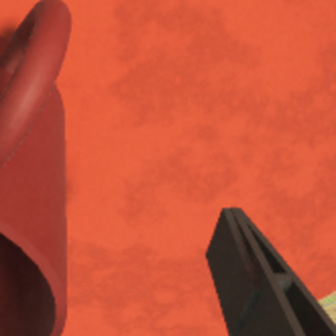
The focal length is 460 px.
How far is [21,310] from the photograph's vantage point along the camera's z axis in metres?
0.149

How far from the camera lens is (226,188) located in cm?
24.4

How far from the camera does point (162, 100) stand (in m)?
0.206

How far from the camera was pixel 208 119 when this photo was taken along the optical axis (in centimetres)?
21.7

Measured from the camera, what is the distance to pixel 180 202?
0.243 metres

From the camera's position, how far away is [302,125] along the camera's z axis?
23.0 cm
